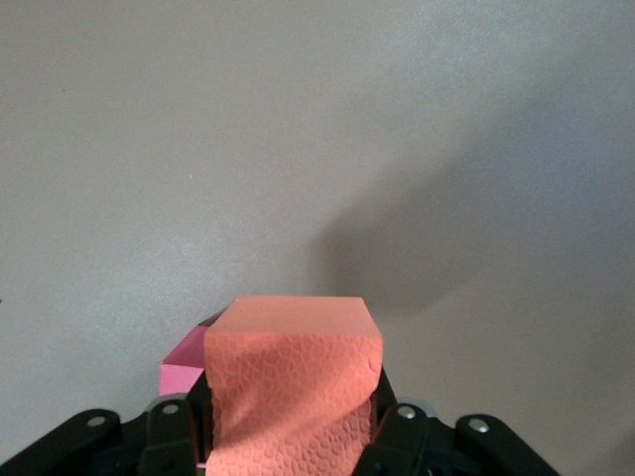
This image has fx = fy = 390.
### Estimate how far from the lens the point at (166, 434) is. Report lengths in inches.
About 3.9 in

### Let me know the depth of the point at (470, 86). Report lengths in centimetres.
About 23.9 cm

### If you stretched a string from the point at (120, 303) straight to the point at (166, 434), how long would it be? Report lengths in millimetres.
About 194 mm

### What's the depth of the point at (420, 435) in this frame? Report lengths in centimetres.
About 10.3 cm

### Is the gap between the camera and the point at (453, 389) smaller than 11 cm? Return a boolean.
False

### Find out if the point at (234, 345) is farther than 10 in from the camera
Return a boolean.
False

